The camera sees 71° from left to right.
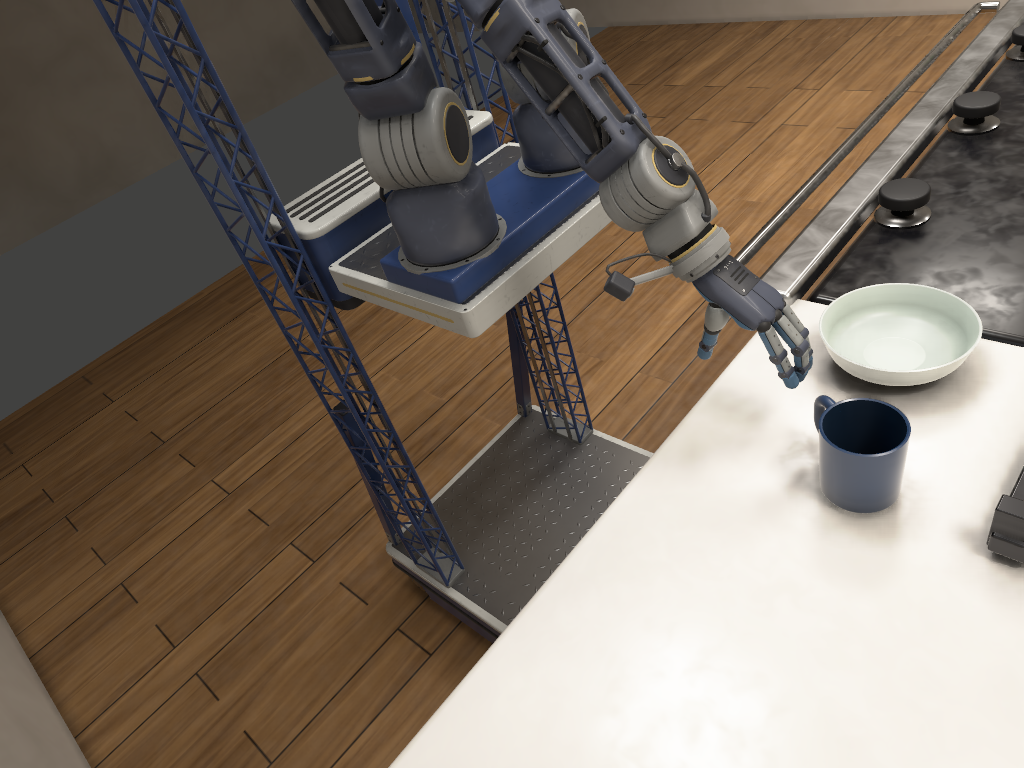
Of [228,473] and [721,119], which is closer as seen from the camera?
[228,473]

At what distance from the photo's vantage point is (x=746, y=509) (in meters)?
0.73

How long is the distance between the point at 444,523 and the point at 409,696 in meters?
0.41

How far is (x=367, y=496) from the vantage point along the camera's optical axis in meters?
2.25

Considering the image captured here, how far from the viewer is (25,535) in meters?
2.54

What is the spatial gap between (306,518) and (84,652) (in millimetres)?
704

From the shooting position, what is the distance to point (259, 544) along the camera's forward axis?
2210 mm

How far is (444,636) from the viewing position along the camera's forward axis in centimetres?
180.0

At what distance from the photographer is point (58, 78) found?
4.91m

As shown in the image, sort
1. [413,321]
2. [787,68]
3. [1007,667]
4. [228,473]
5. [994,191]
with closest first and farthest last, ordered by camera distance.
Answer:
[1007,667] → [994,191] → [228,473] → [413,321] → [787,68]

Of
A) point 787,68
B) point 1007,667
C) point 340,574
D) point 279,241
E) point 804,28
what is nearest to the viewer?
point 1007,667

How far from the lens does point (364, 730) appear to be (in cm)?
166.6

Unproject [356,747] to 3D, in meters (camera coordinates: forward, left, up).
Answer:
(1.640, 0.354, -0.827)

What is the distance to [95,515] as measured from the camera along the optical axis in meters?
2.52

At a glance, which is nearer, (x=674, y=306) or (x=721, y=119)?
(x=674, y=306)

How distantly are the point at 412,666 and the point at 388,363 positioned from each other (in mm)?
1291

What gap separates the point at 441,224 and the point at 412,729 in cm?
121.9

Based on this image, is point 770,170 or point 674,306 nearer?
point 674,306

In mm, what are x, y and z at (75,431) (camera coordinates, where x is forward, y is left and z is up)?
(2978, 1804, -196)

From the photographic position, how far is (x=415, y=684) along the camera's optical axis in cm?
172.1

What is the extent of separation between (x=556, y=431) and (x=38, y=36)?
4.93 metres

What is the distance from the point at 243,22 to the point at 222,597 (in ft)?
16.93

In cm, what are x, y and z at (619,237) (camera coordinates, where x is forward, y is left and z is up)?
(303.9, -45.3, 61.8)
